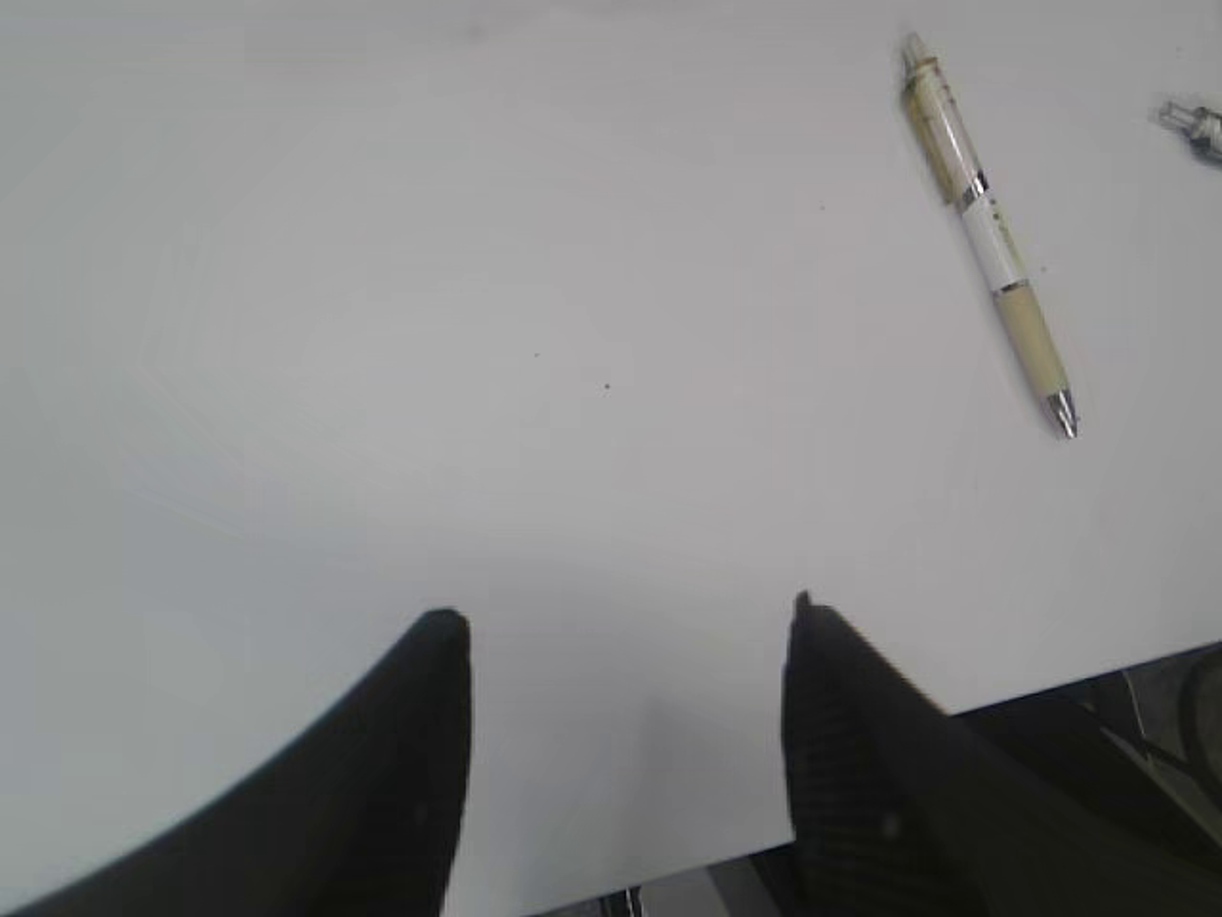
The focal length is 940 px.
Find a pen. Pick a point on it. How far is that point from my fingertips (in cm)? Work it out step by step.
Where the fingertips would meet: at (629, 675), depth ≈ 12.0 cm
Pen: at (927, 94), depth ≈ 32.3 cm
Forward = object depth - fingertip depth = 32.3 - 12.0 = 20.3 cm
Right of the fingertips ≈ 10.5 cm
Down from the fingertips ≈ -14.5 cm
Total distance = sqrt(forward^2 + right^2 + down^2) = sqrt(20.3^2 + 10.5^2 + (-14.5)^2) = 27.1 cm
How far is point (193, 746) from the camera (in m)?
0.29
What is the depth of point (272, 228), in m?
0.31
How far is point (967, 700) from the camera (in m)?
0.31
